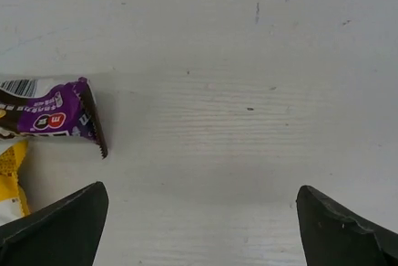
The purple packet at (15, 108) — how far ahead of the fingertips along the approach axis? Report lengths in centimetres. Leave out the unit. 8.2
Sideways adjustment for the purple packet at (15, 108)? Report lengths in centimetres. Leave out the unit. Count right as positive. -12.1
